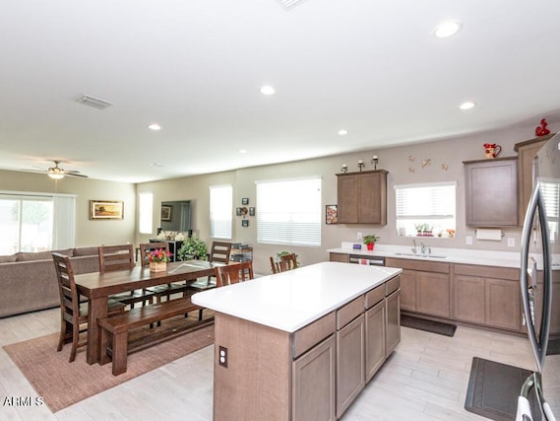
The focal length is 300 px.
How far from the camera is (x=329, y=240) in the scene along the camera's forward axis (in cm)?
582

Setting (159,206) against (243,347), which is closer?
(243,347)

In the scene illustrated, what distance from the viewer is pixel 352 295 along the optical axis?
2137 millimetres

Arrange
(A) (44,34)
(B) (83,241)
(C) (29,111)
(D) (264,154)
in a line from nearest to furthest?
(A) (44,34) < (C) (29,111) < (D) (264,154) < (B) (83,241)

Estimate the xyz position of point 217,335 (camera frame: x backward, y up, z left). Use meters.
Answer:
(-1.93, -0.81, 0.41)

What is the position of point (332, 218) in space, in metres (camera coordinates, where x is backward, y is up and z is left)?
(-5.75, -0.15, -1.02)

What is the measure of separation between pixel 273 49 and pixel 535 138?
341cm

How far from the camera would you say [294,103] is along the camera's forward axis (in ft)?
10.5

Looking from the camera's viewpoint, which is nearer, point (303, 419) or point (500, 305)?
point (303, 419)

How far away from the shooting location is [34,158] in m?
6.15

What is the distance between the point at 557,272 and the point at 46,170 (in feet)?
31.5

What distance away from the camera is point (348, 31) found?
77.6 inches

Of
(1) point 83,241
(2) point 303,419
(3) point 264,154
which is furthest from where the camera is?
(1) point 83,241

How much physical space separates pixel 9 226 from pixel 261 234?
675cm

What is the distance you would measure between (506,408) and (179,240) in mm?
7551

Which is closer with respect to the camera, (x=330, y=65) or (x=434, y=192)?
(x=330, y=65)

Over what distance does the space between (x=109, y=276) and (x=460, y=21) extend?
160 inches

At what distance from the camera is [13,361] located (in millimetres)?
3069

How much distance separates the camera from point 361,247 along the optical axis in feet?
17.4

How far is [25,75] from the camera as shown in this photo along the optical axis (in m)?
2.63

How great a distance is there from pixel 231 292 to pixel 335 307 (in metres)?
0.75

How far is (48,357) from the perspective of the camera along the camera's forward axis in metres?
3.14

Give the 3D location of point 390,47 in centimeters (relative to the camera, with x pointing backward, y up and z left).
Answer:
(-215, 119, -81)
